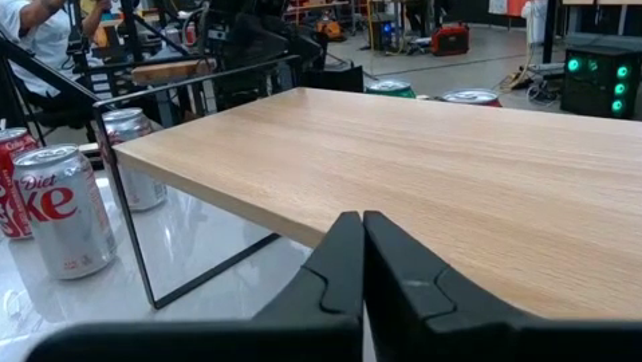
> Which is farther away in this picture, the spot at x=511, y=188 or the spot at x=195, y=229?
The spot at x=195, y=229.
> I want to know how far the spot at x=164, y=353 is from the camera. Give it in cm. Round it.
~4 centimeters.
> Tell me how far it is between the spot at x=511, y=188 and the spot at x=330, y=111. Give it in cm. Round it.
~18 centimeters.
